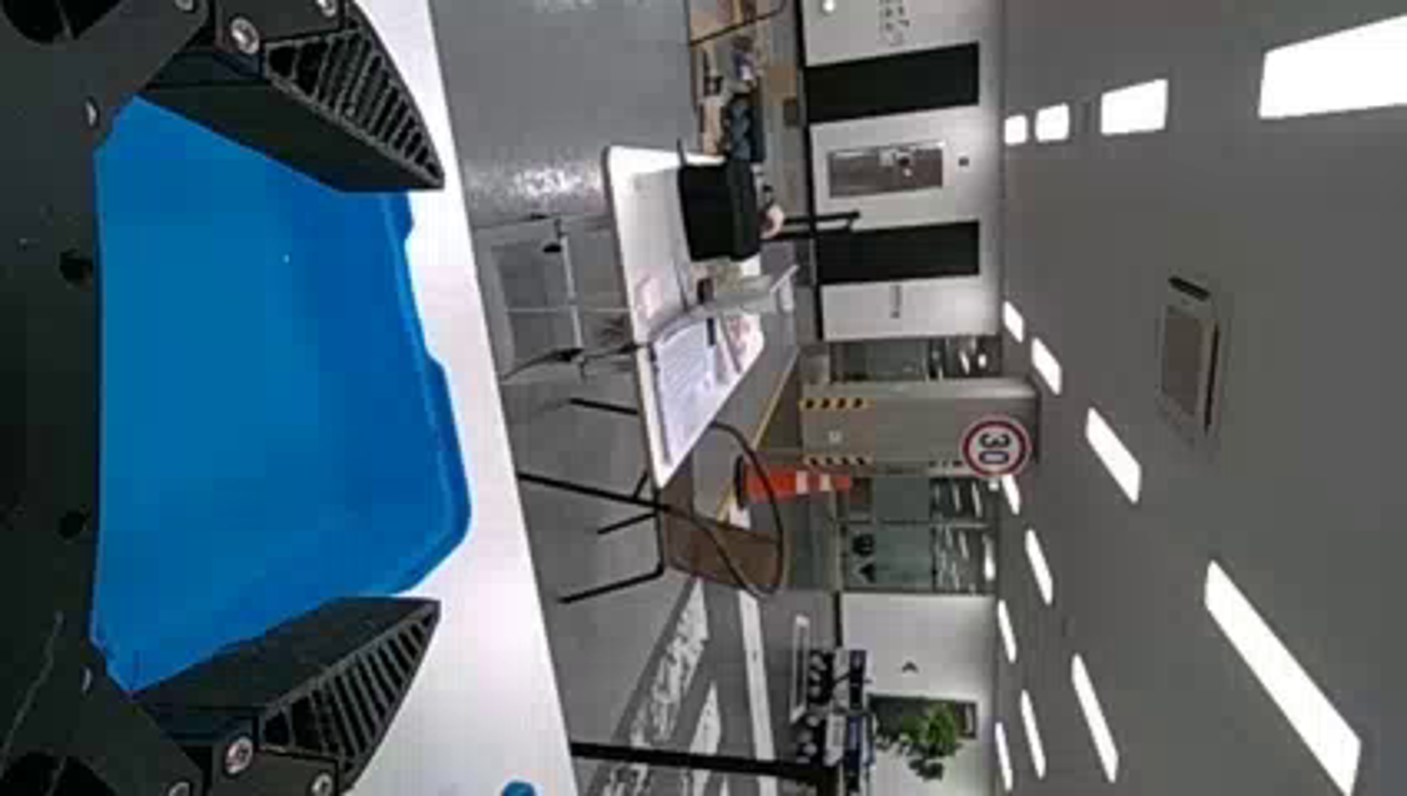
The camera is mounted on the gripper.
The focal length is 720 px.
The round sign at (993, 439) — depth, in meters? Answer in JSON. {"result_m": 4.872}
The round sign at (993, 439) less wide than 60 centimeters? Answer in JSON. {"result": true}
